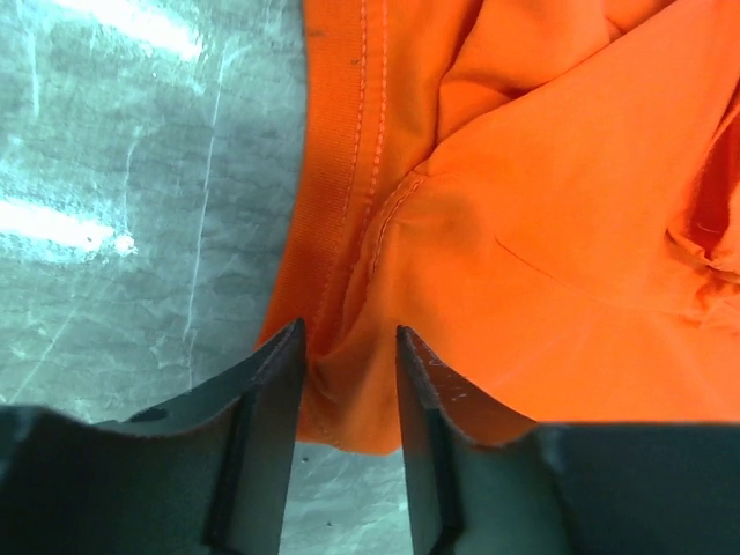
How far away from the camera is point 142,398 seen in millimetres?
162

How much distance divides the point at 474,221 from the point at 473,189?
0.037 ft

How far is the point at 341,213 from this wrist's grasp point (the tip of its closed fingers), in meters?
0.042

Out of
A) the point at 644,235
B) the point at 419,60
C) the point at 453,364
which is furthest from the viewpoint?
the point at 644,235

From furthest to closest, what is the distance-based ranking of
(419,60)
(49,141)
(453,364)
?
(453,364) → (419,60) → (49,141)

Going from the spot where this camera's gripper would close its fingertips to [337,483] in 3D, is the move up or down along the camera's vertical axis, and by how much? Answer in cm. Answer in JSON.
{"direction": "down", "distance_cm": 7.8}

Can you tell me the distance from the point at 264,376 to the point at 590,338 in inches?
6.90

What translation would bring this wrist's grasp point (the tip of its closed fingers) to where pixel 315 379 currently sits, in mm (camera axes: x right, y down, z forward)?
(-13, 18, 16)

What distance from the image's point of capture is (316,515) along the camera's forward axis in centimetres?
21.3

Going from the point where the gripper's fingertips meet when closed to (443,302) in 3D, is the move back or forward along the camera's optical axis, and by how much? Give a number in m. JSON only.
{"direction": "forward", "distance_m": 0.019}

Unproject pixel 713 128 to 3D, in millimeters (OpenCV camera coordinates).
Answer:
(149, -65, 193)

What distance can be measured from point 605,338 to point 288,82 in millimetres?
186

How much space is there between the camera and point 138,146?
0.136 m

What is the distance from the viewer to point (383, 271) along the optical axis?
15.5 cm

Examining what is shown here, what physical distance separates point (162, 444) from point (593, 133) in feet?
0.577

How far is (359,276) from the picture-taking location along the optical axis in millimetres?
160

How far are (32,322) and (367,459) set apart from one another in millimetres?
146

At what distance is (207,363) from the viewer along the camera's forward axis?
167 millimetres

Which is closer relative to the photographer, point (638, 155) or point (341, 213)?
point (341, 213)

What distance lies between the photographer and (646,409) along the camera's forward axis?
0.848 ft

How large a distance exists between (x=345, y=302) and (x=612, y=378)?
0.161 meters

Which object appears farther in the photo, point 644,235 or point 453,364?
point 644,235

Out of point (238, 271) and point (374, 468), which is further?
point (374, 468)

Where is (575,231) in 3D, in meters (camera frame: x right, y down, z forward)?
(0.084, -0.020, 0.183)

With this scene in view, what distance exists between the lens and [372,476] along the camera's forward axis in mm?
218

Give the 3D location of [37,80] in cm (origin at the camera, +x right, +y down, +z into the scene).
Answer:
(-9.0, -5.4, 12.1)

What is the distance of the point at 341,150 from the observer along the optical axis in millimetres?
153
